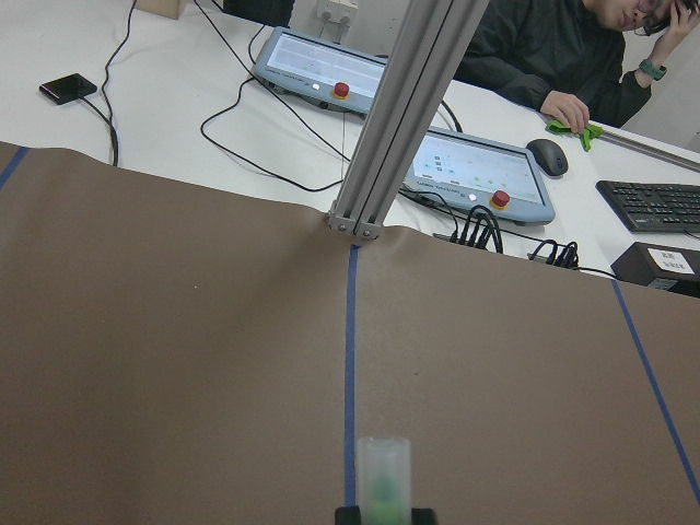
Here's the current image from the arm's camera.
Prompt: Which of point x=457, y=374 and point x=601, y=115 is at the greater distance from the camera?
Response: Point x=601, y=115 sits farther back.

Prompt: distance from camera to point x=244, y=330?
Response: About 20.3 inches.

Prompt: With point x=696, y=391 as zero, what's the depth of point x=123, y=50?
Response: Around 11.8 inches, I think.

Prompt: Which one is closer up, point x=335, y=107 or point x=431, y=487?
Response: I'd say point x=431, y=487.

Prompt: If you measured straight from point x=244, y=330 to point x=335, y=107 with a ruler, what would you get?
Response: About 24.8 inches.

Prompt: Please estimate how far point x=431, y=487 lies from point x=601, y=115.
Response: Around 54.9 inches, point to point.

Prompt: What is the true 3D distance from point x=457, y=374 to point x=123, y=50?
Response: Estimated: 33.4 inches.

